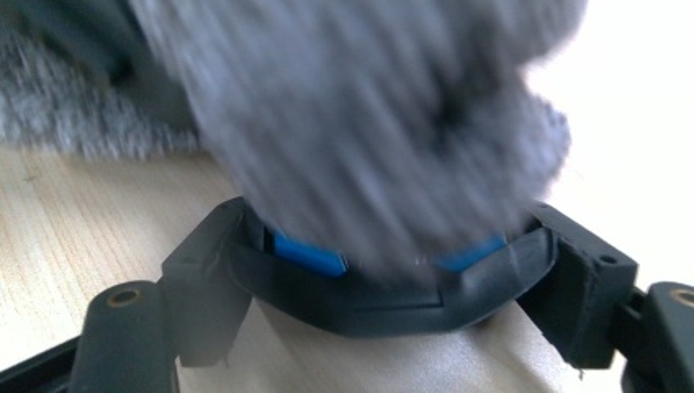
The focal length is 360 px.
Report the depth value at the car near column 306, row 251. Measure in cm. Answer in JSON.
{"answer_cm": 6}
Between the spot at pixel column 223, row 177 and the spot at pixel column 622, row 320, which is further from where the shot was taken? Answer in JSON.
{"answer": "spot at pixel column 223, row 177"}
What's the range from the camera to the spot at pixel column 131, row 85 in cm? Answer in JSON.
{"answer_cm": 7}
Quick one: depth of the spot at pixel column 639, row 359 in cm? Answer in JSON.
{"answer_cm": 6}
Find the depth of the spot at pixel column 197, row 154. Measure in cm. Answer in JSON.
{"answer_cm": 13}
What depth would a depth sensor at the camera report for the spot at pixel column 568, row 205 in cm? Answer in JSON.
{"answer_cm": 11}
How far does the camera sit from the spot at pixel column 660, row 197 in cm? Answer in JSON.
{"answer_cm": 12}
